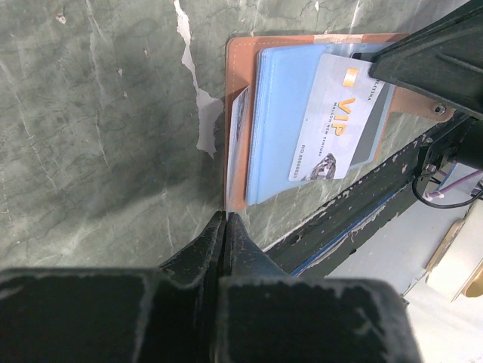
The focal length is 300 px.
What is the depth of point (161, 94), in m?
0.134
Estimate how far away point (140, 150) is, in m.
0.140
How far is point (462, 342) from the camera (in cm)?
124.9
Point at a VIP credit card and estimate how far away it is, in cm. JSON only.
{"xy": [344, 94], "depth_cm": 19.1}
